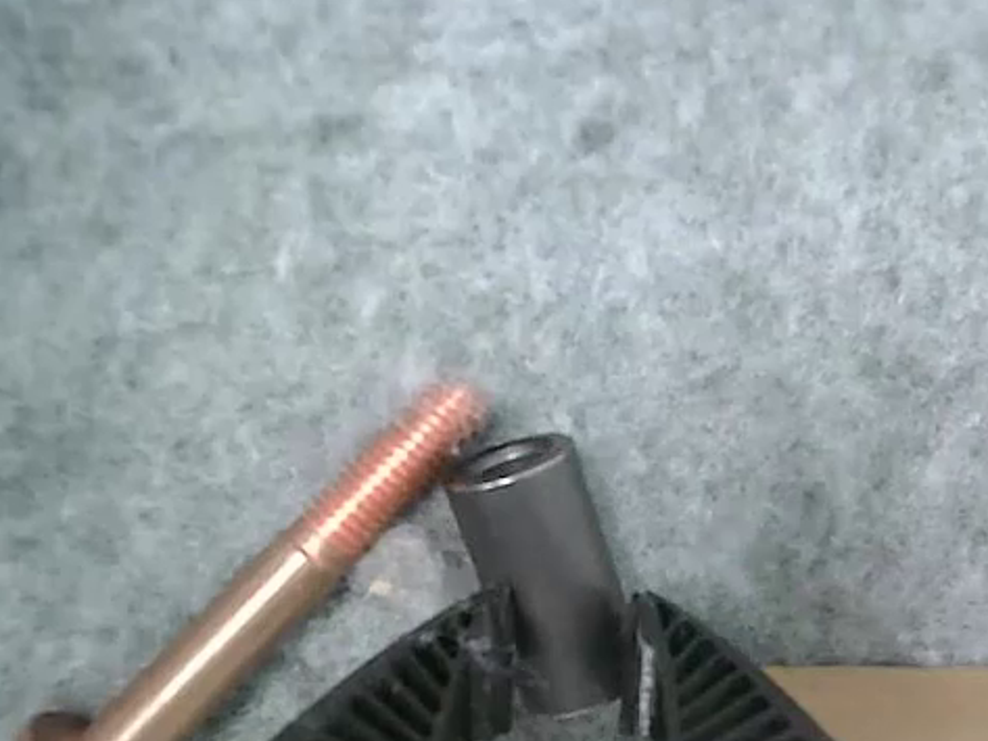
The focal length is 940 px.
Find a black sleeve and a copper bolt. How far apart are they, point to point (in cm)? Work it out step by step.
Black sleeve: pixel (537, 566), depth: about 11.9 cm
Copper bolt: pixel (251, 625), depth: about 12.0 cm
Difference in the image plane: about 3.7 cm
Depth difference = 12.0 - 11.9 = 0.1 cm
Distance = sqrt(difference in the image plane^2 + depth difference^2) = sqrt(3.7^2 + 0.1^2) = 3.7 cm
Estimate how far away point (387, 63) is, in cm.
12.6
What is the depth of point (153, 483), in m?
0.123
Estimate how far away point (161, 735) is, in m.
0.119
